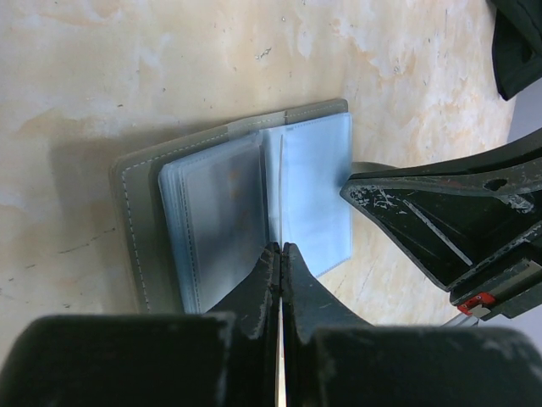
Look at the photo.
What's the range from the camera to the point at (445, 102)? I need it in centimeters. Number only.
35.4
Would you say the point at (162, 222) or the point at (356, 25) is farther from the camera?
point at (356, 25)
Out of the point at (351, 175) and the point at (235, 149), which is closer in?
point at (235, 149)
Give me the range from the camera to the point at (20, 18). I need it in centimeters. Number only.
10.3
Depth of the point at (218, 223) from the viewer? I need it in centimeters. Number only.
16.3
